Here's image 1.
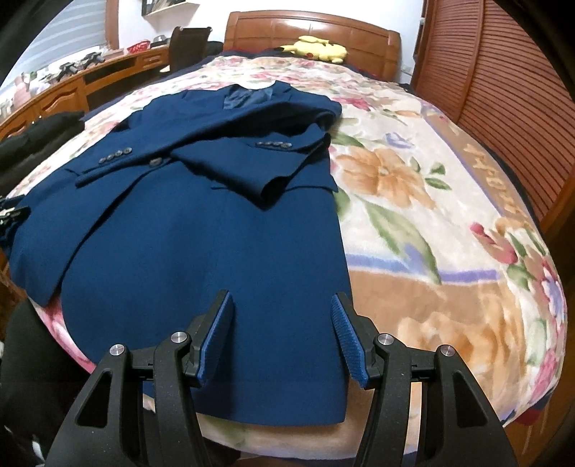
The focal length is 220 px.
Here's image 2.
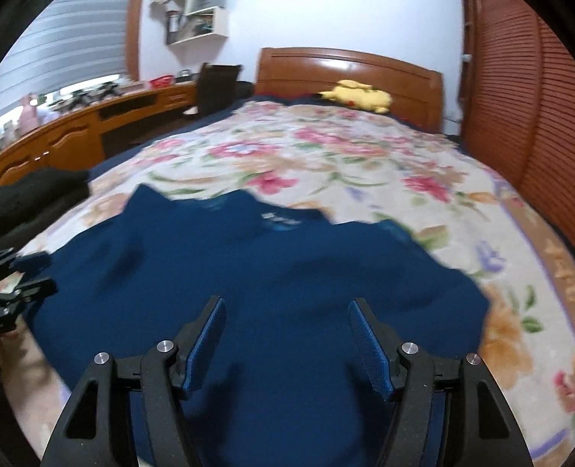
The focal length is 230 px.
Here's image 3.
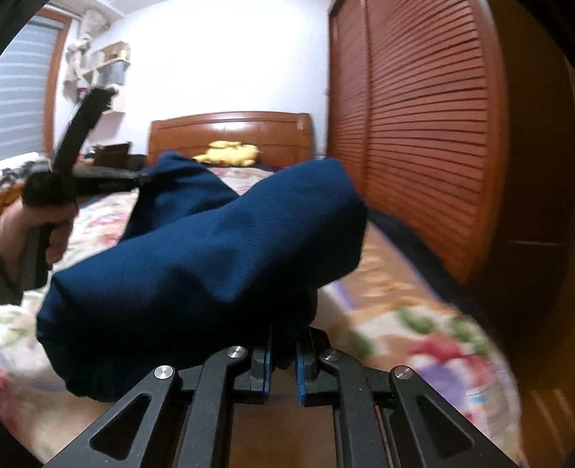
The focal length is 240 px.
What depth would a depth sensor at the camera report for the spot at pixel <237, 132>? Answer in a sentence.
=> From where the picture was taken, the spot at pixel <237, 132> is about 1845mm away.
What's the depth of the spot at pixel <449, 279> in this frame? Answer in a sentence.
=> The spot at pixel <449, 279> lies at roughly 384mm from the camera.
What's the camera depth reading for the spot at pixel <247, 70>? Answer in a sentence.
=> The camera is separated from the spot at pixel <247, 70> by 1735mm.
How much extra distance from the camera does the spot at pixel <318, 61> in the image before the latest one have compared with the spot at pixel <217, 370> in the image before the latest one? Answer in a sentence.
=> Seen from the camera, the spot at pixel <318, 61> in the image before the latest one lies further off than the spot at pixel <217, 370> in the image before the latest one by about 1292mm.
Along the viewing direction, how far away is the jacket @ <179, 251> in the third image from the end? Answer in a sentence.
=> The jacket @ <179, 251> in the third image from the end has a depth from the camera of 153mm.
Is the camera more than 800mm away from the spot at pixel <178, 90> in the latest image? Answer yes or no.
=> yes
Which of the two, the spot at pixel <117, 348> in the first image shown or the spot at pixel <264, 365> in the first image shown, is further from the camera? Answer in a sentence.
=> Out of the spot at pixel <117, 348> in the first image shown and the spot at pixel <264, 365> in the first image shown, the one further from the camera is the spot at pixel <264, 365> in the first image shown.
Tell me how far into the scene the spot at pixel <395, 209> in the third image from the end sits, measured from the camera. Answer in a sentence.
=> Looking through the camera, the spot at pixel <395, 209> in the third image from the end is about 232mm away.
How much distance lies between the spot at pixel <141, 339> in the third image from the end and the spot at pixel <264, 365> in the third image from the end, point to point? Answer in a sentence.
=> The vector from the spot at pixel <141, 339> in the third image from the end to the spot at pixel <264, 365> in the third image from the end has a length of 78mm.
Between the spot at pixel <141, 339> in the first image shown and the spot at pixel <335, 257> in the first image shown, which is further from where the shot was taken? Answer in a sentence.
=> Checking the spot at pixel <335, 257> in the first image shown against the spot at pixel <141, 339> in the first image shown, the farther from the camera turns out to be the spot at pixel <335, 257> in the first image shown.
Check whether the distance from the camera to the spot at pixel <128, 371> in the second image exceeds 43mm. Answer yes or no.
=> yes
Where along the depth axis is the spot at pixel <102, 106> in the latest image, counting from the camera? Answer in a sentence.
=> The range from the camera to the spot at pixel <102, 106> in the latest image is 144mm.
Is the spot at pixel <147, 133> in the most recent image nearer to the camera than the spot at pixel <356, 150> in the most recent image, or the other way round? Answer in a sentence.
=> Of the spot at pixel <356, 150> in the most recent image and the spot at pixel <147, 133> in the most recent image, nearest the camera position is the spot at pixel <356, 150> in the most recent image.
